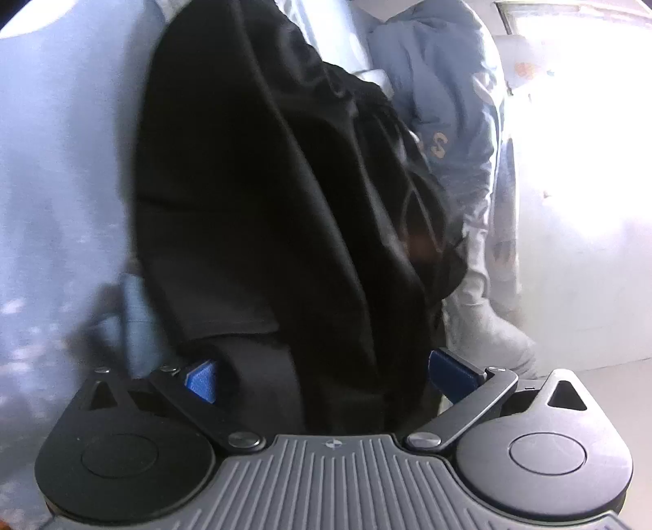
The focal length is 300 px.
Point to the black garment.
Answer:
(265, 204)

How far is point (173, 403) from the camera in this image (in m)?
0.070

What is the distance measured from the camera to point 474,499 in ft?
0.136

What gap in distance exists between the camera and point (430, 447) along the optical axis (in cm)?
5.8

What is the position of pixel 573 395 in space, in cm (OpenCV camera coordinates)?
(7.5, 3.6, 7.0)

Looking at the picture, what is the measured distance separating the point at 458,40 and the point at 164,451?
96.7 centimetres

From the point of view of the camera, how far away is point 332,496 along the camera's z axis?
45mm

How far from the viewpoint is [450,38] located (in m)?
0.598

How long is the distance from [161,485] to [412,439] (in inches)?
2.16

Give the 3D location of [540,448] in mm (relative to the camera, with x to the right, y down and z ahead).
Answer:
(46, 38, 49)

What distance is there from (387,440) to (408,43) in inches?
34.56

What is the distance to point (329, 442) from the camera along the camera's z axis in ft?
0.198

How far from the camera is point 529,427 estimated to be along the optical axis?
57 mm

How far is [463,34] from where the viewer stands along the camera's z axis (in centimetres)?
58.9

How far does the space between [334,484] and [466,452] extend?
0.029m
